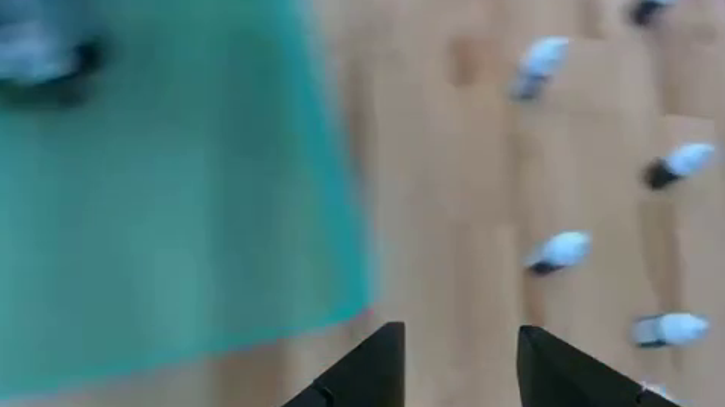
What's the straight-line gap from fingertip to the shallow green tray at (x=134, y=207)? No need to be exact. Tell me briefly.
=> I estimate 218 millimetres.
